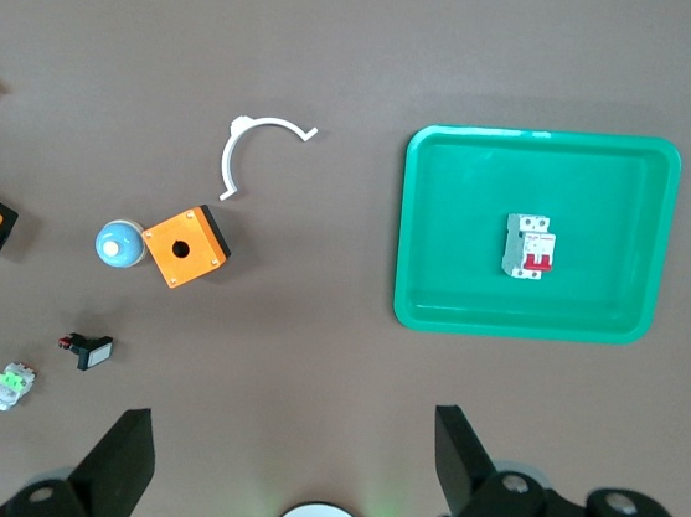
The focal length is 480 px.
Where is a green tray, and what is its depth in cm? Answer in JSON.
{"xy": [604, 189], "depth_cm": 60.8}
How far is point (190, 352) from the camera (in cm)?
67.5
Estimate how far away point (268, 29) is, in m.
0.59
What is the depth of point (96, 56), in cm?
60.6
